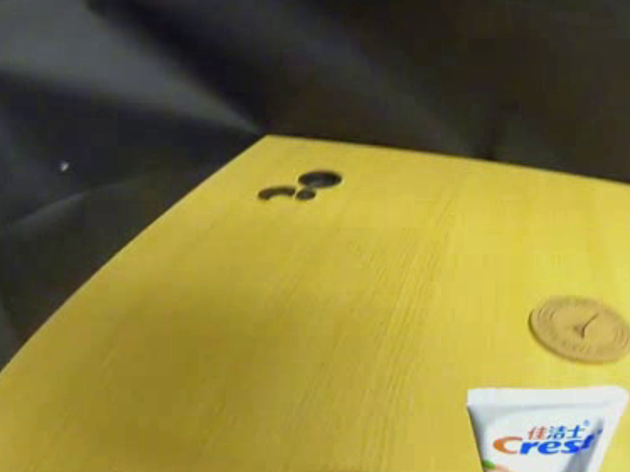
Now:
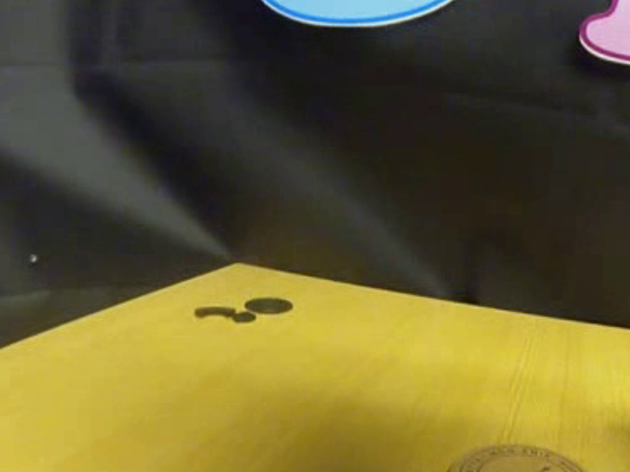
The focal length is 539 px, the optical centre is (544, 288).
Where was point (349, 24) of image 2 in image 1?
out of view
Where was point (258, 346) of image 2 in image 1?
[330, 228]
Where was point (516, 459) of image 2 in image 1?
[573, 308]
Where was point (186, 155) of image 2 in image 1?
[219, 53]
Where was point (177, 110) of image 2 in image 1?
[208, 12]
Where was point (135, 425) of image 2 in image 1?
[272, 319]
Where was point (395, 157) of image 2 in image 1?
[432, 48]
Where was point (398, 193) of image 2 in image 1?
[433, 78]
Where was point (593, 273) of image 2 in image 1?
[601, 147]
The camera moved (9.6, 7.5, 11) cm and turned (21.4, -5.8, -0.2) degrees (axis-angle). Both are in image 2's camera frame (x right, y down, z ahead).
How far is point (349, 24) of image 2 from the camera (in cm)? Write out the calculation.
Same point in image 1: out of view, so can't triangulate
Depth by eye ≈ 47.8 cm
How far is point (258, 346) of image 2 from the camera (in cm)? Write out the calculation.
Same point in image 1: (330, 228)
Lens distortion: too large to triangulate
Depth by eye ≈ 45.9 cm
